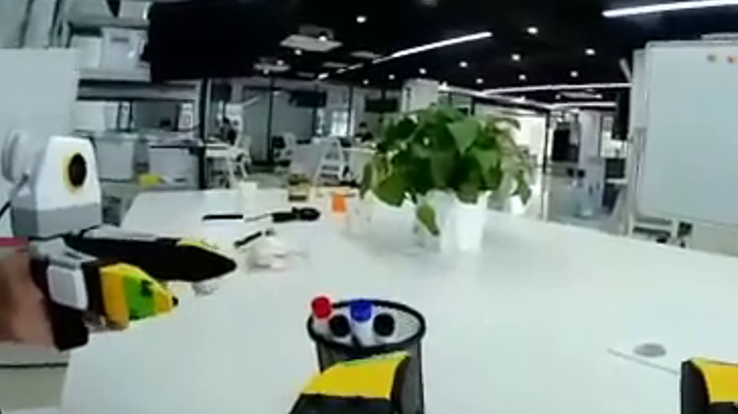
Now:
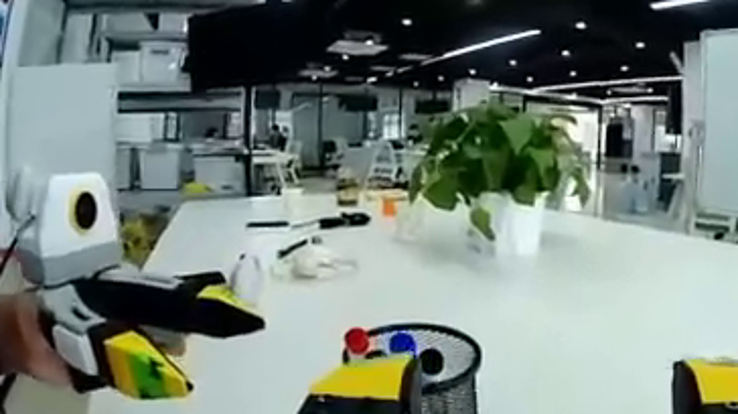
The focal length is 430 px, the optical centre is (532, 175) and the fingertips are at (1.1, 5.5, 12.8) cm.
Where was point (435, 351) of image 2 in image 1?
[386, 317]
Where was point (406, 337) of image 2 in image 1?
[365, 307]
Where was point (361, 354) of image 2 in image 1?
[325, 320]
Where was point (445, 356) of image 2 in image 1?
[395, 323]
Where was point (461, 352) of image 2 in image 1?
[409, 322]
